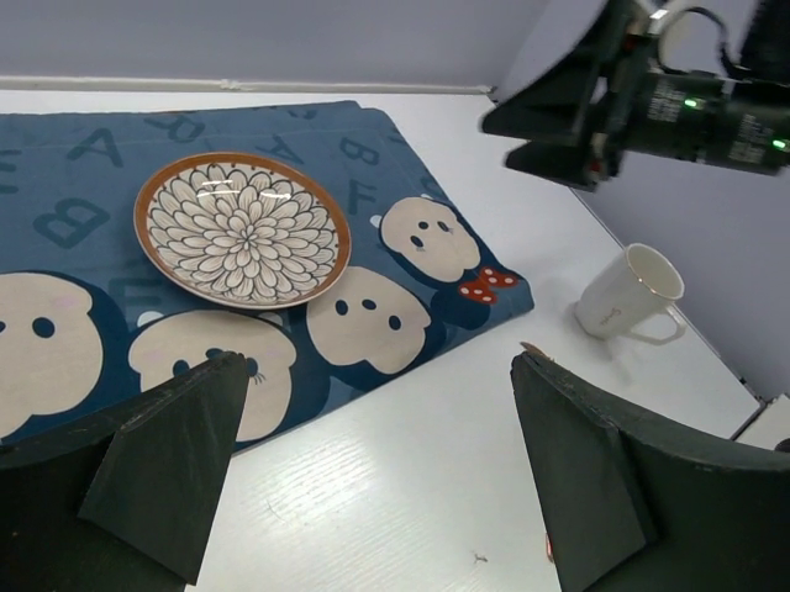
[INFO] L/R of the fabric at 96,327 w.r.t. gripper: Left.
[INFO] hand lateral shift for the plate at 237,227: Left by 0.159 meters.
[INFO] the fabric at 96,327 range from camera: 0.391 meters.
[INFO] the plate at 237,227 forward offset from the gripper tips along the approach axis: 0.293 meters.
